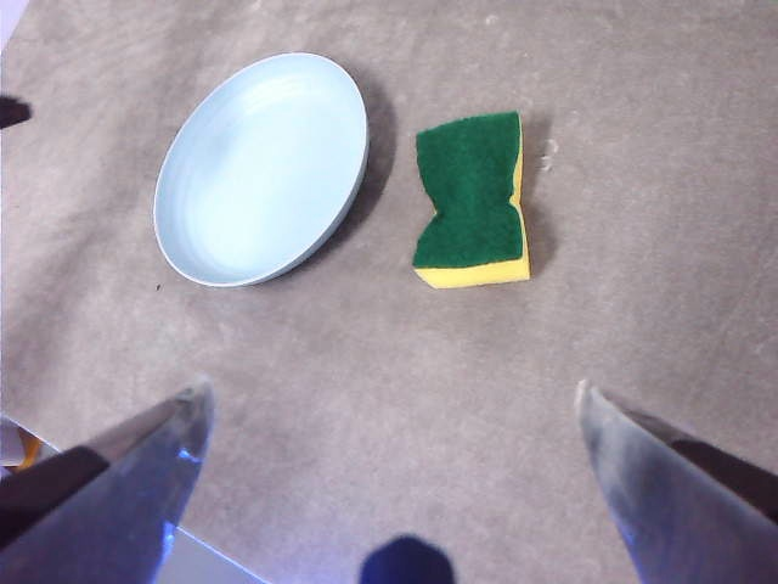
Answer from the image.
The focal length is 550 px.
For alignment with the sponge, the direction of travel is right.
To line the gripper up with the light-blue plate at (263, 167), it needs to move 11 centimetres to the left.
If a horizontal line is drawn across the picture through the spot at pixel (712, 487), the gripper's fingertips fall above it.
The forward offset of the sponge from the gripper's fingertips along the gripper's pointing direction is 18 centimetres.
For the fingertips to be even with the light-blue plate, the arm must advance 34 centimetres.
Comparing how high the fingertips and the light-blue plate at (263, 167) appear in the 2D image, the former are lower.
